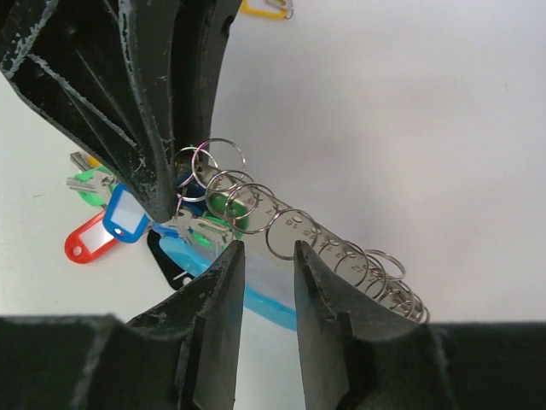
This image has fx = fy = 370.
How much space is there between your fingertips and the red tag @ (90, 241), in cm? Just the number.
14.0

